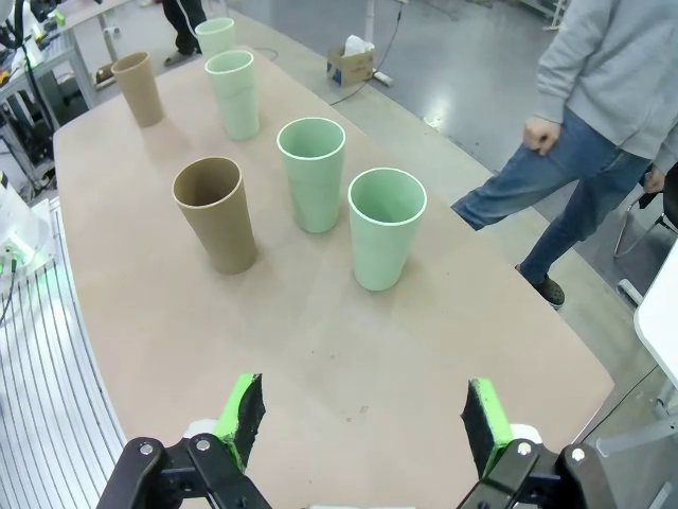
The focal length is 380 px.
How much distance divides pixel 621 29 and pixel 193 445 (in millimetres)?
879

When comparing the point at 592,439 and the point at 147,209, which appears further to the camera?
the point at 592,439

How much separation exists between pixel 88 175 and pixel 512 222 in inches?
69.22

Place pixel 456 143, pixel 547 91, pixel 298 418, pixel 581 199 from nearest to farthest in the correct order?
pixel 298 418 → pixel 547 91 → pixel 581 199 → pixel 456 143

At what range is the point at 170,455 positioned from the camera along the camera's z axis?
0.283 feet

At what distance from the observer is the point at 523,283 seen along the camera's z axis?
534 millimetres

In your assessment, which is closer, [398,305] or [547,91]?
[398,305]

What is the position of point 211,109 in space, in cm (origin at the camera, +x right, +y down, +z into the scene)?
(-28.8, -35.5, 77.5)

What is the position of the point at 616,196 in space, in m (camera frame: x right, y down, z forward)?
(0.822, -0.210, 0.906)

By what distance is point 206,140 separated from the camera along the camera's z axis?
71.3cm

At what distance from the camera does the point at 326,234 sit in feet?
1.92

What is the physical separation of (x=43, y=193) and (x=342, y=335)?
2.34 meters

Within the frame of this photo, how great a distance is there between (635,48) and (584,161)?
332 mm

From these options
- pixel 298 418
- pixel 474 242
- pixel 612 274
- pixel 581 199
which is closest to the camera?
pixel 298 418

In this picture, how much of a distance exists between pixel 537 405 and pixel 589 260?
1.57 m

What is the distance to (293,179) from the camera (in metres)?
0.49

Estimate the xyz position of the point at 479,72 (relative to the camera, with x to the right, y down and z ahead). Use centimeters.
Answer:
(107.7, -149.2, 251.9)

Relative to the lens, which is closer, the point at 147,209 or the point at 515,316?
the point at 515,316

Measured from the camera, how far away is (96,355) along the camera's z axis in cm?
47.1

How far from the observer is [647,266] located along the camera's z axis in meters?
1.61

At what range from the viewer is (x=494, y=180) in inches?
40.05

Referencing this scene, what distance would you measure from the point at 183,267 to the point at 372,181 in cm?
31.4

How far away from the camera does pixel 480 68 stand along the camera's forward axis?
2551 mm
